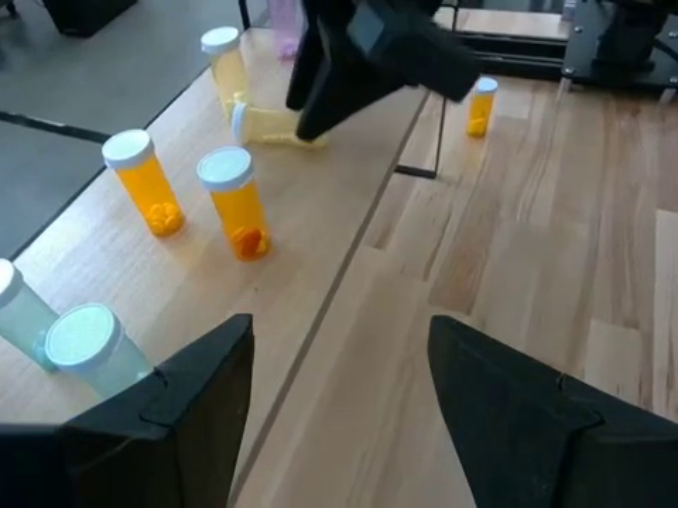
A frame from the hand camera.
1. What's the front-to-back distance from point (254, 263) to point (98, 153), relative to the camera? I need it in cm. Digits only.
172.0
2. depth from camera for point (245, 305)
I need it in cm. Digits only.
23.3
3. Where along the depth axis is point (456, 198), counting from the camera? I need it in cm. Digits only.
47.0
